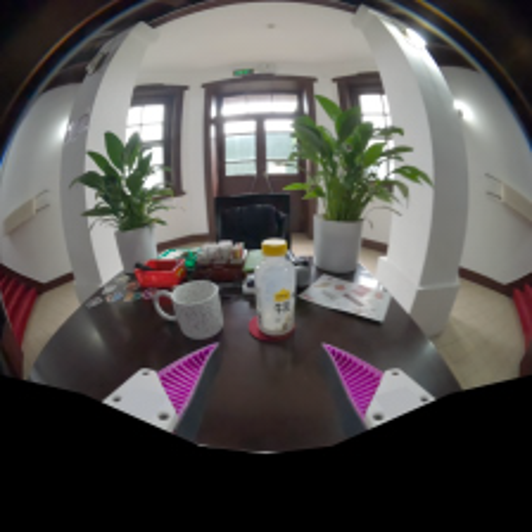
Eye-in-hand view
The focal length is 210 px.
In camera coordinates, the bottle has a depth of 32 cm.
Measured in 3D, the distance from the leafy green plant at (122, 198) to the bottle at (276, 274) is 56 cm.
To grasp the bottle, the gripper must open about 6 cm.
The camera is separated from the yellow cap by 31 cm.
